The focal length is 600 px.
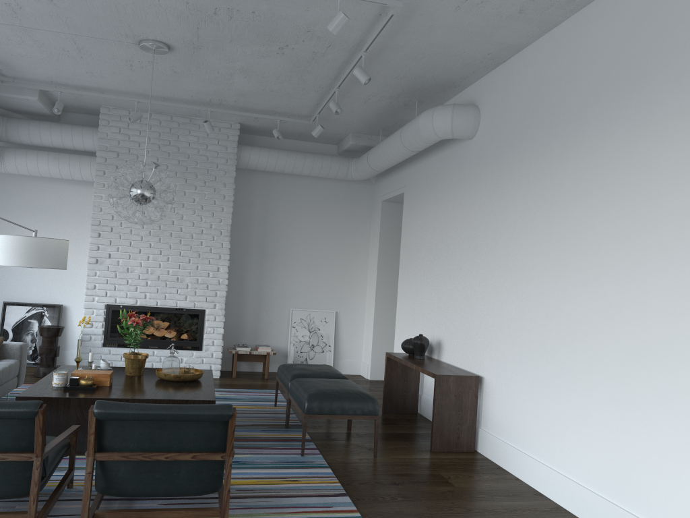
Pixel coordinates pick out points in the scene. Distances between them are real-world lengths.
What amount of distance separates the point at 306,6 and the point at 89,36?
206 centimetres

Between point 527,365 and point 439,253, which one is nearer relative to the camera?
point 527,365

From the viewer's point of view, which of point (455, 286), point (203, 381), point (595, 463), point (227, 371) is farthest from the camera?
point (227, 371)

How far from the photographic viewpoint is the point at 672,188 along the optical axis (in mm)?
3074

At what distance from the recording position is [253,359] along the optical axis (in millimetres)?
7778

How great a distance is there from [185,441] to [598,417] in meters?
2.34

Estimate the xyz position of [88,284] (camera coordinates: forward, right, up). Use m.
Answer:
(7.12, -3.05, -0.31)

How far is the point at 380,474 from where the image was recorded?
4139 millimetres

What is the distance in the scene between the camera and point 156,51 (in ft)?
17.0

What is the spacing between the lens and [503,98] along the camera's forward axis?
16.2 feet

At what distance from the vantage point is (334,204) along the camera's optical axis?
846cm

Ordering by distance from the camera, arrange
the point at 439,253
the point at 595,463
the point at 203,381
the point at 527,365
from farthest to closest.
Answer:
the point at 439,253, the point at 203,381, the point at 527,365, the point at 595,463

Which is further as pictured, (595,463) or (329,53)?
(329,53)

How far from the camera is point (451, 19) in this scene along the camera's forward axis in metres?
4.25

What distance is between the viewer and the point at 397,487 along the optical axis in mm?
3902

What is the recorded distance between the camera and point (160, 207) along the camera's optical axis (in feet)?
16.3

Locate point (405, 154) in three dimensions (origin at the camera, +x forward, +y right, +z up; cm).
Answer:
(633, 65, 110)

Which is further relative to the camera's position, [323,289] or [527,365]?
[323,289]

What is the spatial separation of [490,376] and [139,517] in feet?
9.53

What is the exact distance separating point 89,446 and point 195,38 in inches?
137

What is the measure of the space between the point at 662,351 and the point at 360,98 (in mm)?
4094

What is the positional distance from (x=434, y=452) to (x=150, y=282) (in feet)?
13.7

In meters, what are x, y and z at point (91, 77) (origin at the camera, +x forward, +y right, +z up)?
(6.14, -2.61, 1.87)
